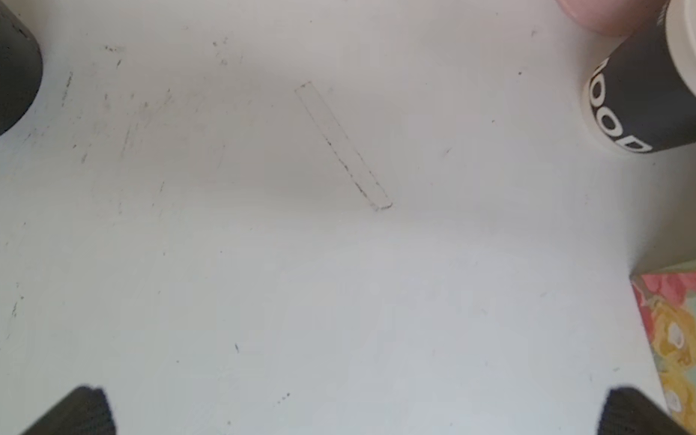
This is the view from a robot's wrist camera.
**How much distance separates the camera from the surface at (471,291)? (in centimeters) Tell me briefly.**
Maybe 30.9 centimetres.

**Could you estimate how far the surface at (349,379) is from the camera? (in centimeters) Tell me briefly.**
About 29.3 centimetres from the camera.

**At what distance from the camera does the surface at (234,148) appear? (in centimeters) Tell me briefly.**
30.0 centimetres, roughly.

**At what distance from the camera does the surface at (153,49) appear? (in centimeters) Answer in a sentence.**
It's roughly 30.0 centimetres from the lens.

